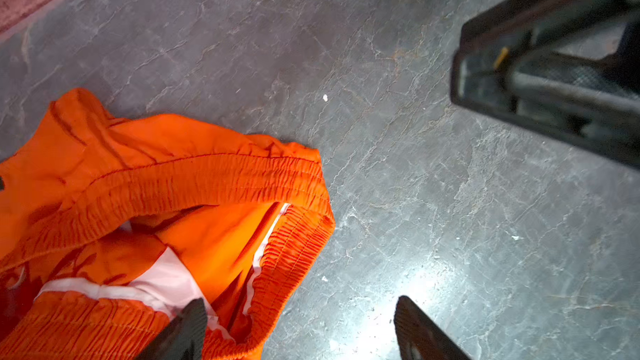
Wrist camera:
1. Tell me the sideways offset of the elastic waistband at (190, 182) relative to the end effector. I need it in centimetres. No need to be exact. Answer in JSON. Count right as positive.
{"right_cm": -11}
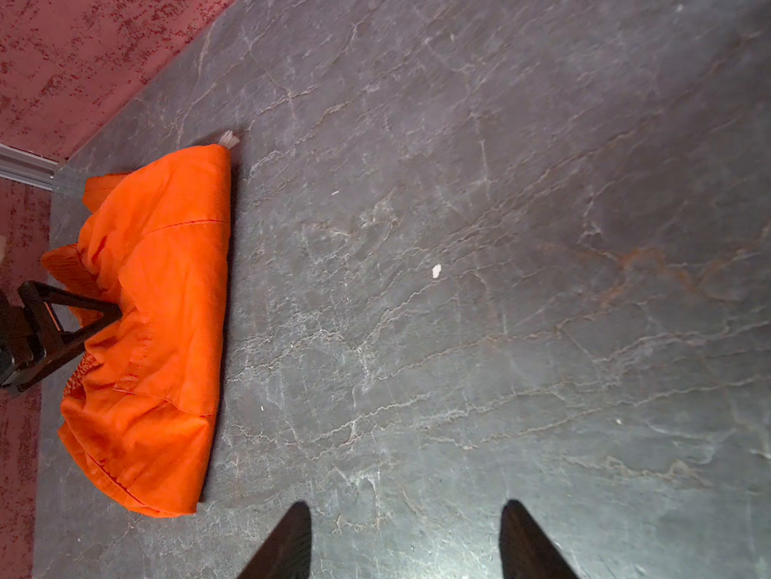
2. Tell me the sideways offset of the white crumb at (436, 272) relative to the end effector. I need it in centimetres. No need to be exact. Answer in JSON. Count right as positive.
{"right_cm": 2}
